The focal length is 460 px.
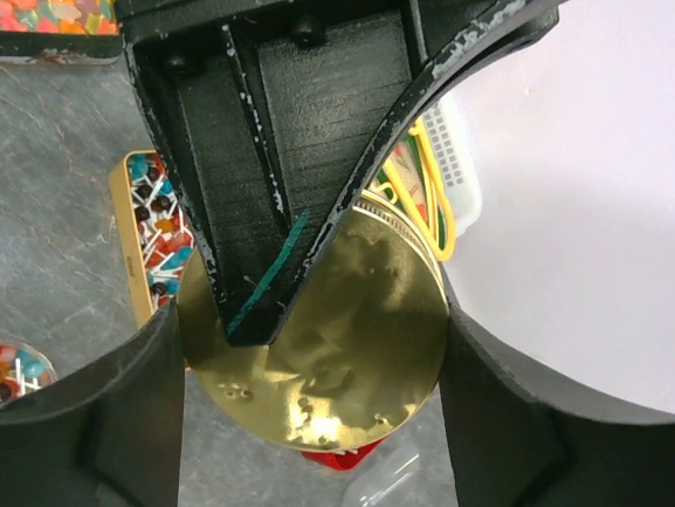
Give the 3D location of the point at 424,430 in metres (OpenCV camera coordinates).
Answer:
(0.119, 0.244, 0.635)

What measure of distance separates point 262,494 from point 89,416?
458mm

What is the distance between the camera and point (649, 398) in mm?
615

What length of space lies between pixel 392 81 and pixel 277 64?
26 millimetres

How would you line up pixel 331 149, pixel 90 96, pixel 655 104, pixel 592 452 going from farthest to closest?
pixel 655 104 > pixel 90 96 > pixel 331 149 > pixel 592 452

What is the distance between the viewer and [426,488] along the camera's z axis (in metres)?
0.624

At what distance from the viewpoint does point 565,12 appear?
475mm

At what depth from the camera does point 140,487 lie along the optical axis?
0.090m

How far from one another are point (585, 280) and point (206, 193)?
1.961ft

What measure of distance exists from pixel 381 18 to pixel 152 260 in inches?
14.48

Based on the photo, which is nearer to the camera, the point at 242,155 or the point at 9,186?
the point at 242,155

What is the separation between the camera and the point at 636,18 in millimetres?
442

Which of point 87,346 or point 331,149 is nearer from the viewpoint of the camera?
point 331,149

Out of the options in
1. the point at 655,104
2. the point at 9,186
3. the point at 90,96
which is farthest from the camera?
the point at 655,104

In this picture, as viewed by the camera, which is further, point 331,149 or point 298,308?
point 298,308

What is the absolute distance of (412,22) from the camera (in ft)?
0.303

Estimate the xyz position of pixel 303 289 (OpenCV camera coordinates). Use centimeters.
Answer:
(-0.9, 0.9, 12.0)

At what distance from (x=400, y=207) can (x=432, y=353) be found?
0.356 metres

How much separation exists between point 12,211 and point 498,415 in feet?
1.321

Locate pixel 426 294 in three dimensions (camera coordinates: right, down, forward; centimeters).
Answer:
(2.5, 1.1, 12.9)

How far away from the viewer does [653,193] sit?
0.500 meters

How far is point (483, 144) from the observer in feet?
1.958

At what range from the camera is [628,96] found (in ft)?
1.557
